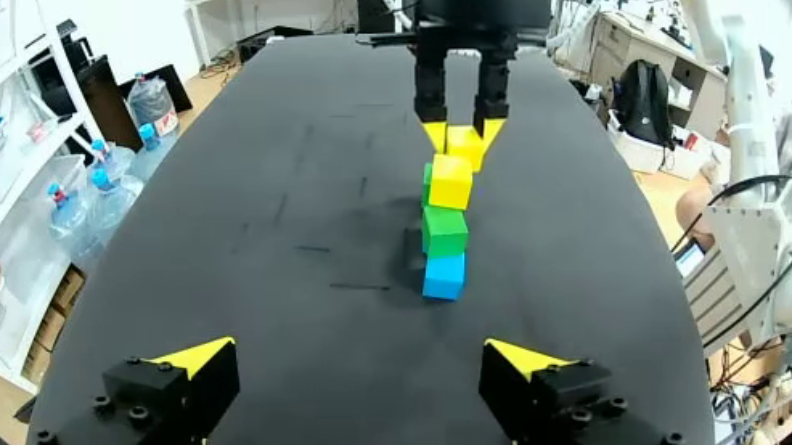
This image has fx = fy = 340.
**Looking at the picture, what's the actual width of the yellow cube near (450, 172)?**
3.1cm.

**What is the depth value of the yellow cube near (450, 172)?**
24.3cm.

